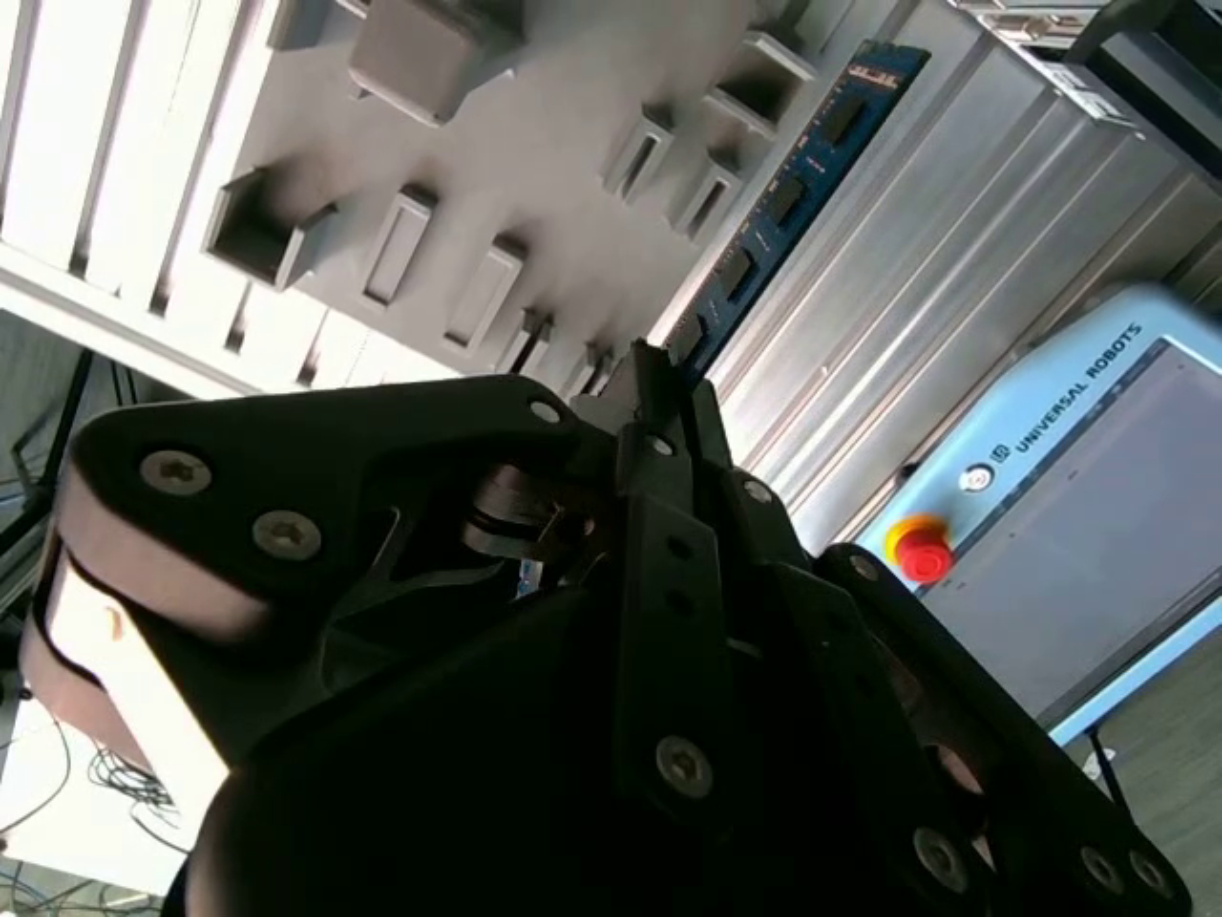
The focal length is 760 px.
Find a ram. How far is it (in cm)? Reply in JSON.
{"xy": [804, 184], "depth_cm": 15.2}
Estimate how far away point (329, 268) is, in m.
0.369
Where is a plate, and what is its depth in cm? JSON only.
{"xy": [518, 134], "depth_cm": 33.8}
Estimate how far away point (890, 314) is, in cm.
38.9
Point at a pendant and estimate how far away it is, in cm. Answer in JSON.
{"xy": [1070, 514], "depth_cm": 42.2}
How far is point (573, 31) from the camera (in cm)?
31.7
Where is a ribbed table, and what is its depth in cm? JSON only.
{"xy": [953, 213], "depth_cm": 36.3}
